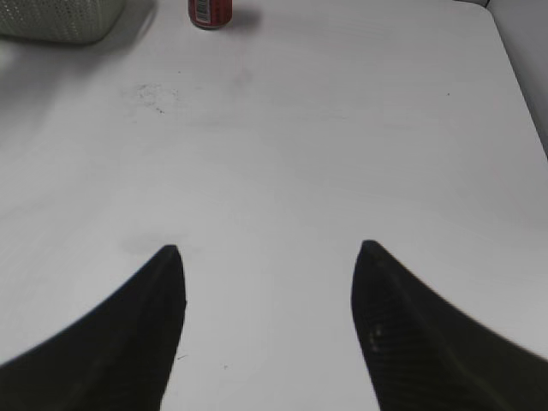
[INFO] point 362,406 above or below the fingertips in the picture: below
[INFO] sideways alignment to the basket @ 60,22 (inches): 8 left
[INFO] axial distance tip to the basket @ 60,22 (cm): 39
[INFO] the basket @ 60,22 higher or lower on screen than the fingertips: higher
